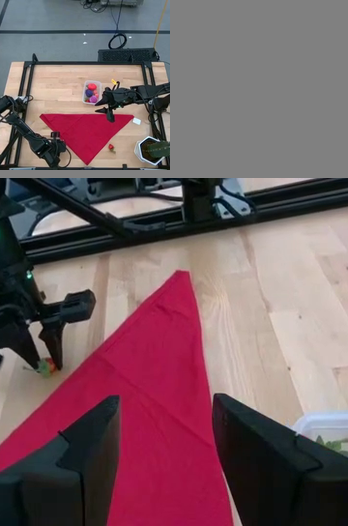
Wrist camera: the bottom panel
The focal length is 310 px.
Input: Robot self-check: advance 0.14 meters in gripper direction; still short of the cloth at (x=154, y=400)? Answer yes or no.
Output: Yes.
